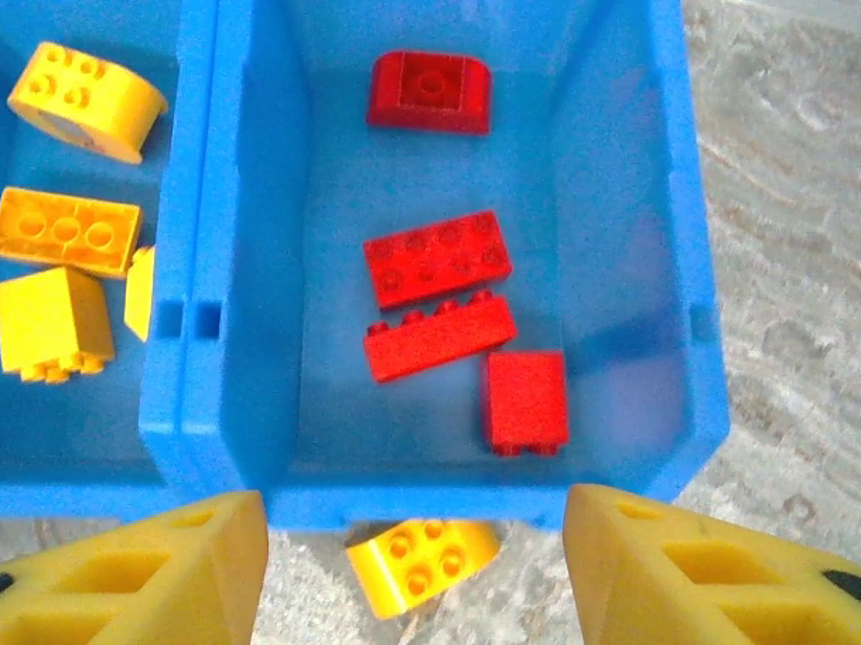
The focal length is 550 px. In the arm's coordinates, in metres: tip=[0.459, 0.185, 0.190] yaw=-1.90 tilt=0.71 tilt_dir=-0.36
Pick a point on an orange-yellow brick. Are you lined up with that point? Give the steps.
Orange-yellow brick: at (410, 563)
Where the gripper would land if lowered straight down: (407, 483)
Gap right in the image ≈ 0.001 m
Gap up in the image ≈ -0.034 m
Image right, in the arm's axes = (cos(yaw), sin(yaw)) = (cos(-1.90), sin(-1.90)) = (-0.323, -0.946)
Image up, in the arm's axes = (-sin(yaw), cos(yaw)) = (0.946, -0.323)
Move = gap right × image right + gap up × image up = 0.001 × (-0.323, -0.946) + (-0.034) × (0.946, -0.323) = (-0.032, 0.010) m
New position = tip + move = (0.459, 0.185) + (-0.032, 0.010) = (0.427, 0.195) m
Length of the move = √((-0.032)² + 0.010²) = 0.034 m
Lined up (within 0.02 m)? 0.034 ≥ 0.02, so no
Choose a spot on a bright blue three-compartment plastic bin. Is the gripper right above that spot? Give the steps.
Bright blue three-compartment plastic bin: at (249, 391)
Where the gripper would land if lowered straight down: (407, 483)
Gap right in the image ≈ -0.051 m
Gap up in the image ≈ 0.030 m
Image right, in the arm's axes = (cos(yaw), sin(yaw)) = (cos(-1.90), sin(-1.90)) = (-0.323, -0.946)
Image up, in the arm's axes = (-sin(yaw), cos(yaw)) = (0.946, -0.323)
Move = gap right × image right + gap up × image up = -0.051 × (-0.323, -0.946) + 0.030 × (0.946, -0.323) = (0.045, 0.039) m
New position = tip + move = (0.459, 0.185) + (0.045, 0.039) = (0.504, 0.224) m
Length of the move = √(0.045² + 0.039²) = 0.060 m
Lined up (within 0.02 m)? 0.060 ≥ 0.02, so no
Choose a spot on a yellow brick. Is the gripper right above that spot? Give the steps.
Yellow brick: at (84, 99)
Where the gripper would land if lowered straight down: (407, 483)
Gap right in the image ≈ -0.141 m
Gap up in the image ≈ 0.164 m
Image right, in the arm's axes = (cos(yaw), sin(yaw)) = (cos(-1.90), sin(-1.90)) = (-0.323, -0.946)
Image up, in the arm's axes = (-sin(yaw), cos(yaw)) = (0.946, -0.323)
Move = gap right × image right + gap up × image up = -0.141 × (-0.323, -0.946) + 0.164 × (0.946, -0.323) = (0.201, 0.080) m
New position = tip + move = (0.459, 0.185) + (0.201, 0.080) = (0.660, 0.265) m
Length of the move = √(0.201² + 0.080²) = 0.216 m
Lined up (within 0.02 m)? 0.216 ≥ 0.02, so no
